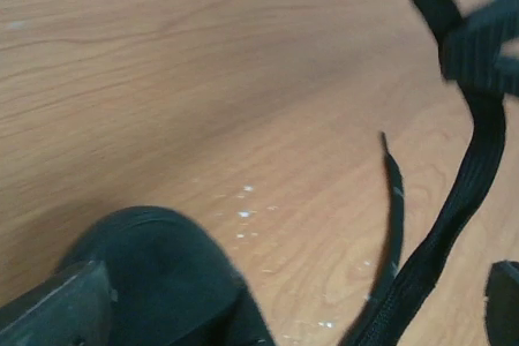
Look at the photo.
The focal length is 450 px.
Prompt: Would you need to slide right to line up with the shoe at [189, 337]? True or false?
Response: false

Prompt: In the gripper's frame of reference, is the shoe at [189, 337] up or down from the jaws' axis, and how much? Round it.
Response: down by 6 cm

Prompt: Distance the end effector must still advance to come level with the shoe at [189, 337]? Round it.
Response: 4 cm

